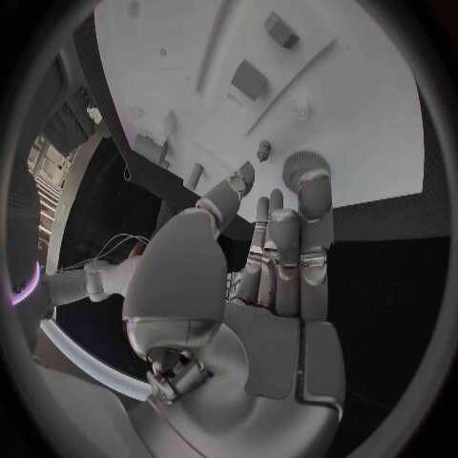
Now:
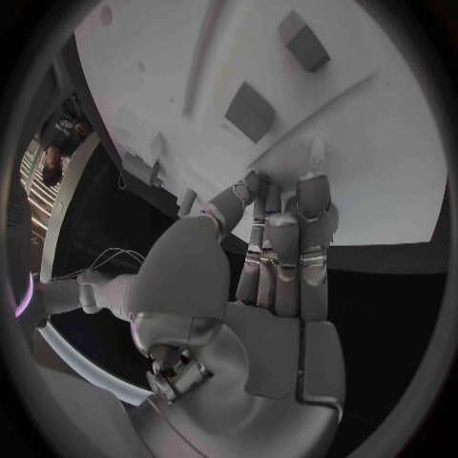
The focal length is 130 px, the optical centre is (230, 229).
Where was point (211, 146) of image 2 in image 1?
[218, 117]
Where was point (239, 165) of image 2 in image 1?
[241, 131]
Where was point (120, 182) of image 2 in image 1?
[126, 174]
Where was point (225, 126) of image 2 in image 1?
[230, 96]
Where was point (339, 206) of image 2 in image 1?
[329, 160]
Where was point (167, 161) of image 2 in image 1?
[176, 139]
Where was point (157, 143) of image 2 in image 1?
[169, 121]
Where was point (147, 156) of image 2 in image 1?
[159, 134]
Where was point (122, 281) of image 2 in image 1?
[132, 262]
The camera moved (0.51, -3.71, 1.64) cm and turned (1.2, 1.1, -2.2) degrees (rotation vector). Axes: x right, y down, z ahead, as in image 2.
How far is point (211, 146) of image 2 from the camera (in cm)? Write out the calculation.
Match in image 1: (218, 117)
Lens distortion: too large to triangulate
Depth ≈ 11.1 cm
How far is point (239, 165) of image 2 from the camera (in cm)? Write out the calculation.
Match in image 1: (241, 131)
Lens distortion: too large to triangulate
Depth ≈ 11.7 cm
